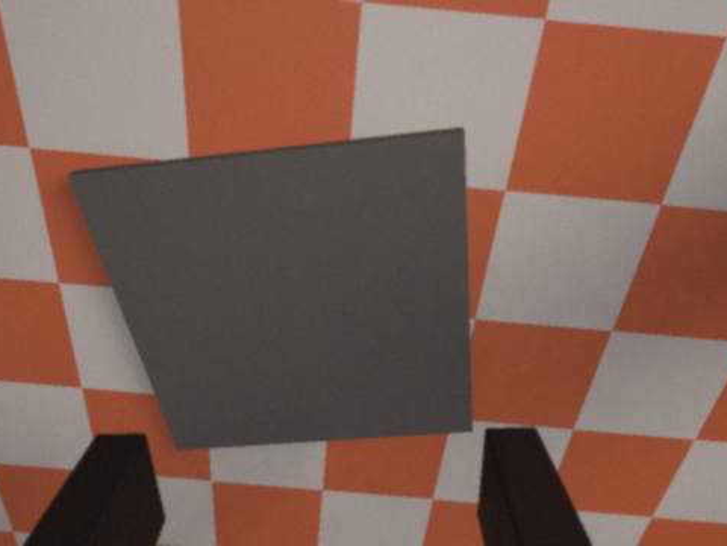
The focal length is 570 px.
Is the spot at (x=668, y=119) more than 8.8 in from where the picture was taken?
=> no
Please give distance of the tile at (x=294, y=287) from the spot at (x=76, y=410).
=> 3.2 in
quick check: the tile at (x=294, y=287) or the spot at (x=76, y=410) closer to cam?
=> the tile at (x=294, y=287)
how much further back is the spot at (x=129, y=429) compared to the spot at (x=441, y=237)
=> 1.5 in
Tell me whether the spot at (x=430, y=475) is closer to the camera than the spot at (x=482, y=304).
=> no
